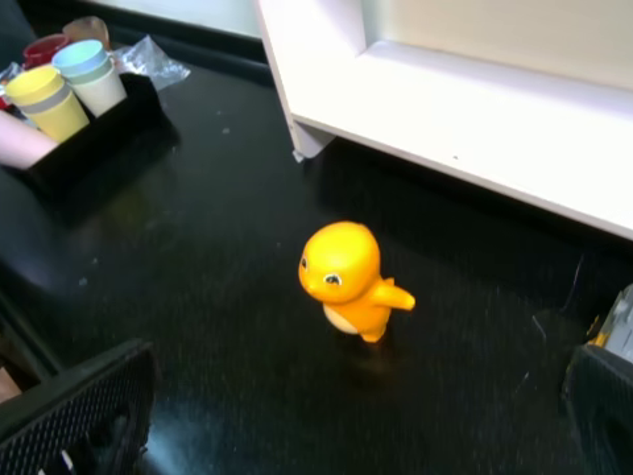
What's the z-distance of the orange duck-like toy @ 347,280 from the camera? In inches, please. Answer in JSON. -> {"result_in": 13.1}
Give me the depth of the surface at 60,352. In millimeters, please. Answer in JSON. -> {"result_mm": 480}
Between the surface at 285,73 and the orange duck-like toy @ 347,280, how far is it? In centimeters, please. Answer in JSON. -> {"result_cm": 31.0}
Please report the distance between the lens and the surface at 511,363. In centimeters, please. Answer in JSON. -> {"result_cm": 38.1}
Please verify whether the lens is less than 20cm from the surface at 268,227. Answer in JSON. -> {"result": false}
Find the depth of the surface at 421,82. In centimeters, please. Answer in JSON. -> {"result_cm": 52.3}
